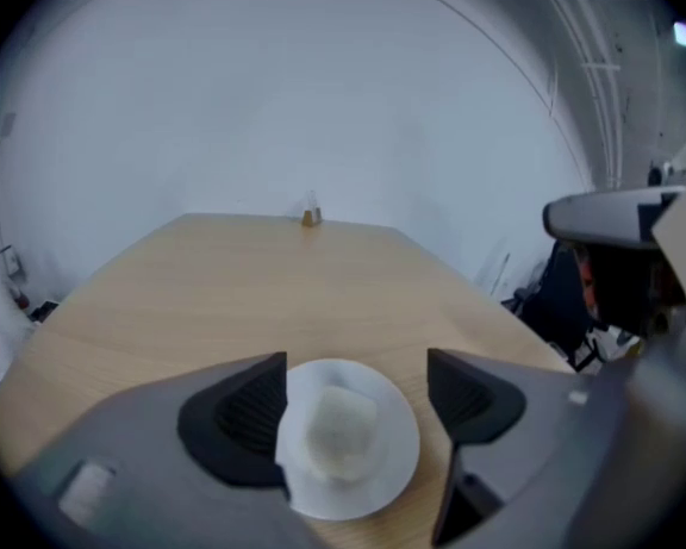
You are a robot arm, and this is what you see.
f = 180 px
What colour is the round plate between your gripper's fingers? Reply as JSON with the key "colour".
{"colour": "white"}

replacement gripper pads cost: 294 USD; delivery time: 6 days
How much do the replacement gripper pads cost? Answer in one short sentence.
The replacement gripper pads cost 294 USD.

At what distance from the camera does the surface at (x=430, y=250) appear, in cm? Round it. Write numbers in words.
Ninety-five centimetres.

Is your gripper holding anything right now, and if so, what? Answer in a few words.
Nothing, it's open.

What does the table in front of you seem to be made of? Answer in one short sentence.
The table seems to be made of wood or a wood-effect board.

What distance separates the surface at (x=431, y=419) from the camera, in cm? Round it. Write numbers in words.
Sixteen centimetres.

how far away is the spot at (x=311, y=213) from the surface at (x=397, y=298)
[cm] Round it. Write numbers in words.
Forty-four centimetres.

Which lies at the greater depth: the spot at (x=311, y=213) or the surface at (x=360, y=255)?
The spot at (x=311, y=213).

